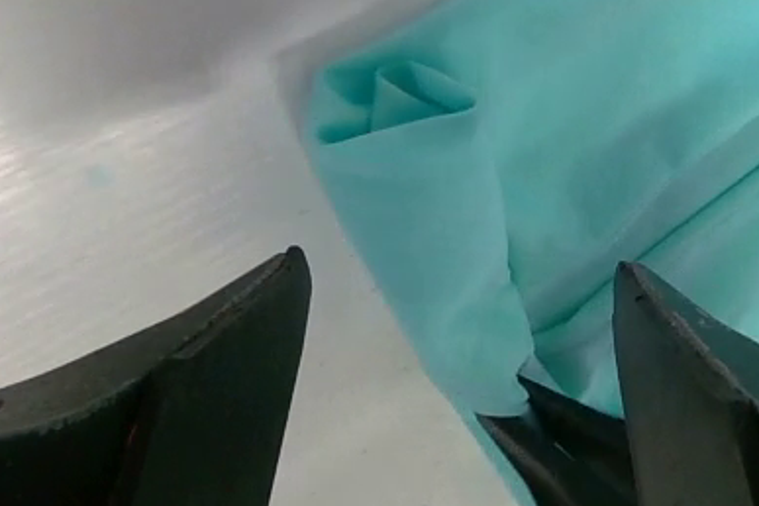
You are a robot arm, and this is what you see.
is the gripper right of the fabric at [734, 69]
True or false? false
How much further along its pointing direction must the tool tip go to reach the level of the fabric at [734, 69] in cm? 11.8 centimetres
